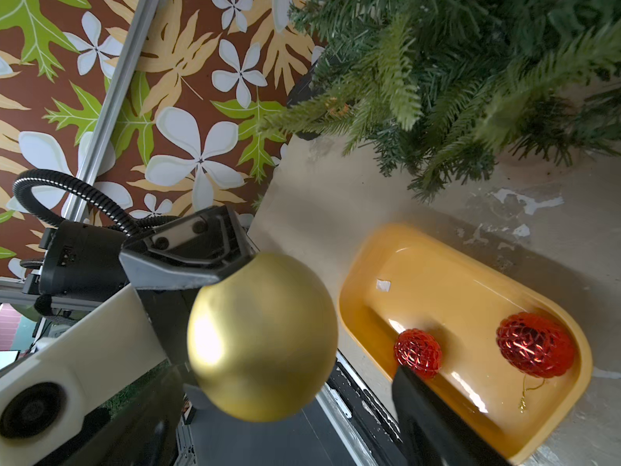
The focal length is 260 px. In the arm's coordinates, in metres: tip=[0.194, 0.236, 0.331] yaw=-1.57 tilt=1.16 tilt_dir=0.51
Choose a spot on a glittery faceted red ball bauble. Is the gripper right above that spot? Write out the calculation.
Glittery faceted red ball bauble: at (536, 345)
Spot straight below the gripper: (502, 378)
Gap right in the picture ≈ 0.043 m
Gap up in the picture ≈ 0.025 m
Picture right, in the arm's axes = (cos(yaw), sin(yaw)) = (cos(-1.57), sin(-1.57)) = (0.001, -1.000)
Picture up, in the arm's axes = (-sin(yaw), cos(yaw)) = (1.000, 0.001)
Move = gap right × picture right + gap up × picture up = 0.043 × (0.001, -1.000) + 0.025 × (1.000, 0.001) = (0.025, -0.043) m
Goal = tip + move = (0.194, 0.236) + (0.025, -0.043) = (0.219, 0.193) m
Length of the move = √(0.025² + (-0.043)²) = 0.050 m
Lined up (within 0.02 m)? 0.050 ≥ 0.02, so no
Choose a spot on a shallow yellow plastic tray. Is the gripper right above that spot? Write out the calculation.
Shallow yellow plastic tray: at (448, 296)
Spot straight below the gripper: (502, 378)
Gap right in the picture ≈ -0.032 m
Gap up in the picture ≈ 0.088 m
Picture right, in the arm's axes = (cos(yaw), sin(yaw)) = (cos(-1.57), sin(-1.57)) = (0.001, -1.000)
Picture up, in the arm's axes = (-sin(yaw), cos(yaw)) = (1.000, 0.001)
Move = gap right × picture right + gap up × picture up = -0.032 × (0.001, -1.000) + 0.088 × (1.000, 0.001) = (0.088, 0.032) m
Goal = tip + move = (0.194, 0.236) + (0.088, 0.032) = (0.282, 0.268) m
Length of the move = √(0.088² + 0.032²) = 0.094 m
Lined up (within 0.02 m)? 0.094 ≥ 0.02, so no
